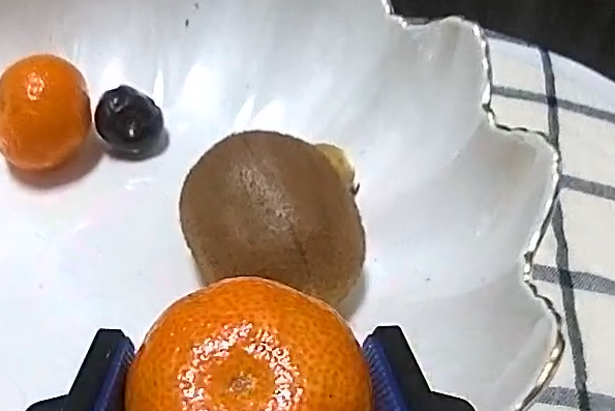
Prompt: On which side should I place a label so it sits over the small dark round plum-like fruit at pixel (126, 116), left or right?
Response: Left

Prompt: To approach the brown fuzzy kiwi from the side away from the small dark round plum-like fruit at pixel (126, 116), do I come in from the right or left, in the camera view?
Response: Right

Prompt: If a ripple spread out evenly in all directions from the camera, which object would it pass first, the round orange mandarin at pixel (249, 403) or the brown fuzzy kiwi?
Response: The round orange mandarin

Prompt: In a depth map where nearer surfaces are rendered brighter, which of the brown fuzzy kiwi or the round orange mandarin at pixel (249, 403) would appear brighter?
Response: The round orange mandarin

